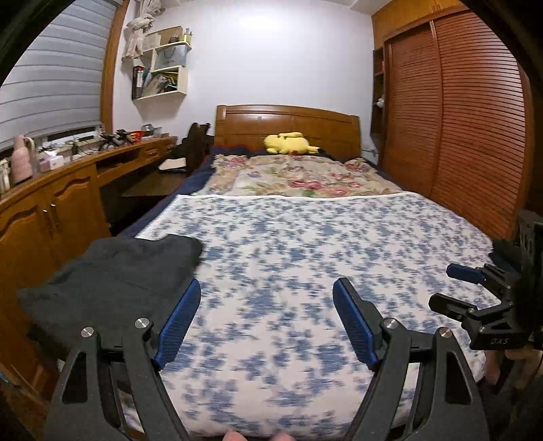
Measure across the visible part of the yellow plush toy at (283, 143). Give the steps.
Real span ~ 39.0 cm
Opposite edges: (263, 143), (310, 143)
Apparent span = 310 - 263 = 47 px
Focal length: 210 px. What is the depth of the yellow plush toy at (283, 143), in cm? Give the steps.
Distance = focal length * real span / apparent span = 210 * 39.0 / 47 = 174.3 cm
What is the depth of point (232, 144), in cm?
174.1
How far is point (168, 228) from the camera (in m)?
0.592
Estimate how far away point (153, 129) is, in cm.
168.4
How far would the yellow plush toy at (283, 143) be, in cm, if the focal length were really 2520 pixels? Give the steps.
Distance = focal length * real span / apparent span = 2520 * 39.0 / 47 = 2091.1 cm
